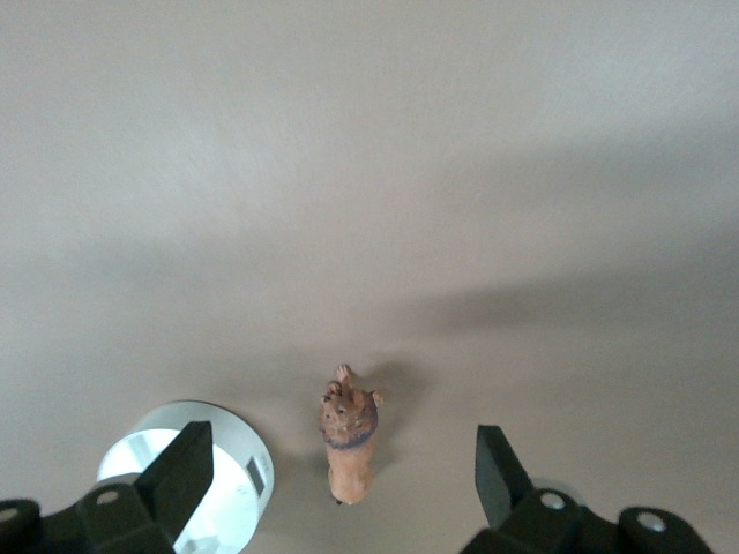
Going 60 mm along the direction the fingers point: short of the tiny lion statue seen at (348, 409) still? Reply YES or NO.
YES.
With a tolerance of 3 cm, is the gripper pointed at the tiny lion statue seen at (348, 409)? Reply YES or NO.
YES.
